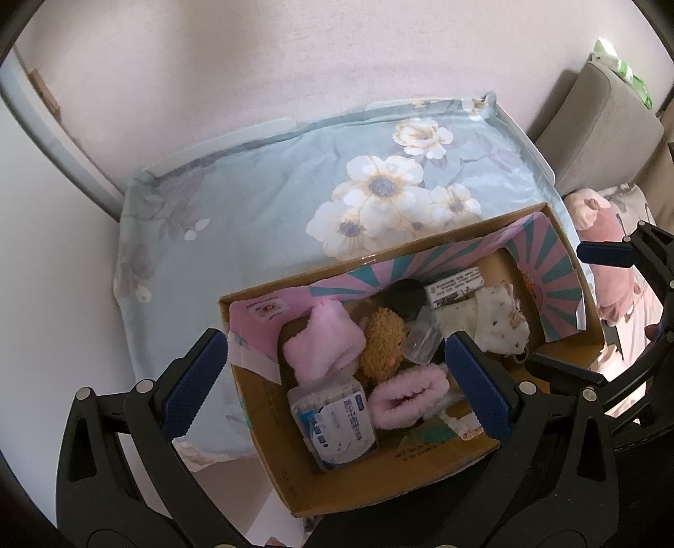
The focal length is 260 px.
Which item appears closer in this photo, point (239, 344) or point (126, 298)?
point (239, 344)

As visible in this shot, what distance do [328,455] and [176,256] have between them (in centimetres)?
31.3

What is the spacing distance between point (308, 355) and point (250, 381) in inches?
2.72

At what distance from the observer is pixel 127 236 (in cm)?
30.9

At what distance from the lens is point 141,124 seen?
259mm

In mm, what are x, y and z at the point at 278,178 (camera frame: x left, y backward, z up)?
(83, -353, 138)

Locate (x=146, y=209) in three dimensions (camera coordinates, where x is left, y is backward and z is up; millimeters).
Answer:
(314, -338, 107)

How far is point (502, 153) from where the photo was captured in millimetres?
354

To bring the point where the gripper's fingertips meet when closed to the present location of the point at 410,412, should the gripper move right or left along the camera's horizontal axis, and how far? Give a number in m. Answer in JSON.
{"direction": "right", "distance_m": 0.073}

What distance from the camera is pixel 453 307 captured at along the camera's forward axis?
26.2 cm

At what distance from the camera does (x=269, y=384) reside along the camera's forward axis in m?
0.215

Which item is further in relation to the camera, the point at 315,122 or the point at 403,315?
the point at 315,122

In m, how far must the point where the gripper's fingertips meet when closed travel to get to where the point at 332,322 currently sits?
0.118

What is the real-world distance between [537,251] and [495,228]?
0.079m

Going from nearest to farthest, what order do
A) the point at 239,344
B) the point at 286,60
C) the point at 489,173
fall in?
1. the point at 239,344
2. the point at 286,60
3. the point at 489,173

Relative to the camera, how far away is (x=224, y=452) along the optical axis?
8.91 inches

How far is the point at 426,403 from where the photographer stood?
0.217m

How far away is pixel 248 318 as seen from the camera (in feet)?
0.705

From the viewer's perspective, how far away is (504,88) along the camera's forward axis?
307 mm

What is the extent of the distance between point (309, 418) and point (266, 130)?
39.1 centimetres

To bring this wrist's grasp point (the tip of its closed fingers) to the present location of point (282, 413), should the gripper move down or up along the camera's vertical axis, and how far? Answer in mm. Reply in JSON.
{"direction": "down", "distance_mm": 95}

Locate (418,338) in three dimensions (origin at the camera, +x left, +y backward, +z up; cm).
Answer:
(-8.9, -26.0, -6.8)

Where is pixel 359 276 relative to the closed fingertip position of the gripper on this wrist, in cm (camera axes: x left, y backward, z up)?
(-2.2, -9.9, 3.3)

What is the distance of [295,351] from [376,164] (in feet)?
0.895

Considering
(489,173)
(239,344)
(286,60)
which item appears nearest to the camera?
(239,344)

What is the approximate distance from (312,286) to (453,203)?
0.234 meters

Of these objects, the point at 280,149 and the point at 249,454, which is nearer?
the point at 249,454
